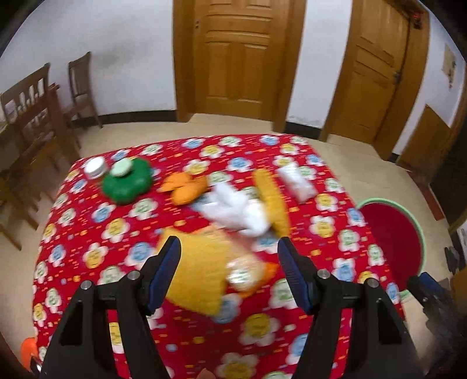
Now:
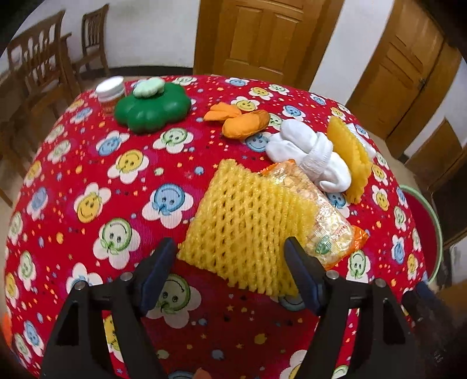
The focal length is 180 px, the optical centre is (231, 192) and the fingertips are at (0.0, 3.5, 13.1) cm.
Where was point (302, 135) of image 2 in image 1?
[225, 196]
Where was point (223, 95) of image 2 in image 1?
[180, 161]
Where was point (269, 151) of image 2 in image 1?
[204, 211]
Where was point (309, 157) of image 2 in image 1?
[228, 214]
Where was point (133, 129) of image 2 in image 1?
[115, 202]
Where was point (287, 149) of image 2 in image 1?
[217, 208]
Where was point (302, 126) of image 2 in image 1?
[225, 188]
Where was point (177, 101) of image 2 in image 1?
[142, 177]
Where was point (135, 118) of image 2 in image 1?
[115, 194]
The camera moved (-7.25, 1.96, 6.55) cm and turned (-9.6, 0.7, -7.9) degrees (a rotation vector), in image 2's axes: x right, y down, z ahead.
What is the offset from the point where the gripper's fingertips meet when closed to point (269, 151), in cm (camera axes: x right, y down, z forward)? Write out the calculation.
Match in image 1: (204, 211)
Lens distortion: small
Corrected for the turn = (204, 211) rotated by (9.6, -0.7, 7.9) degrees = (202, 177)
Disparity in x = 202 - 269 = -67 px
Pixels from centre = 202 - 231 = -29 px
Depth = (focal length * move right - pixels from centre * move ahead) / disparity = (180 * (-7.25) - (-29) * 6.55) / (-67) = (-1305 - (-189.95)) / (-67) = -1115.05 / (-67) = 16.6 cm
Right of the camera: about 3.6 cm
Down from the camera: about -4.0 cm
Offset = (right, down, depth) - fingertips = (3.6, -4.0, 16.6) - (0.0, 3.5, 13.1) = (3.6, -7.5, 3.5) cm
Between the fingers? no
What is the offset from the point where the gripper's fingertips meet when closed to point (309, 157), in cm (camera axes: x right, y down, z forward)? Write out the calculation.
Match in image 1: (228, 214)
Lens distortion: too large to triangulate
Estimated depth: about 14.1 cm
Right of the camera: about 6.6 cm
Down from the camera: about -3.0 cm
Offset = (right, down, depth) - fingertips = (6.6, -3.0, 14.1) - (0.0, 3.5, 13.1) = (6.6, -6.5, 1.0) cm
Between the fingers? no
